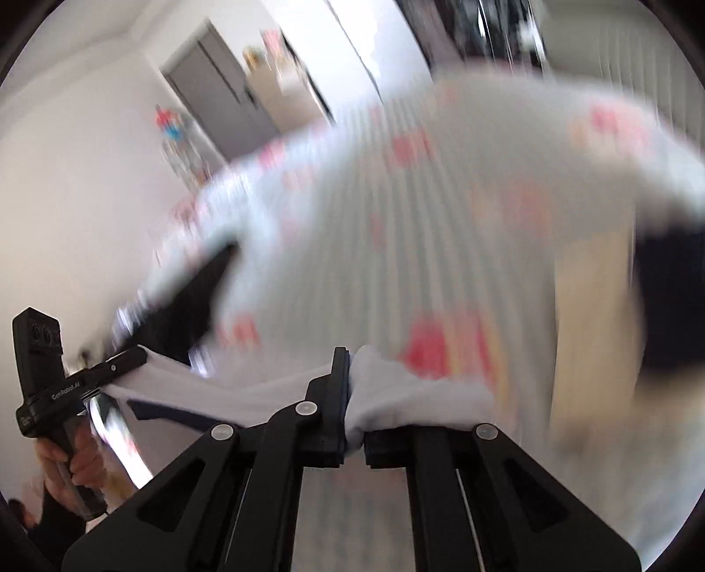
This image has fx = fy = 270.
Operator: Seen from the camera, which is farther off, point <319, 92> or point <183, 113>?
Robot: point <183, 113>
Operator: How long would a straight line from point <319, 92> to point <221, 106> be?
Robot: about 1.45m
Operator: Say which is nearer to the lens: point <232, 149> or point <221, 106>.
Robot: point <221, 106>
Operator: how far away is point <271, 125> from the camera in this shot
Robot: about 2.41m
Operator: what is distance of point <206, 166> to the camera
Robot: about 2.52m
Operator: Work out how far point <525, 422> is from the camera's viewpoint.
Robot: about 0.20m
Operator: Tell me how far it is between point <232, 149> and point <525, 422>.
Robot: about 3.45m
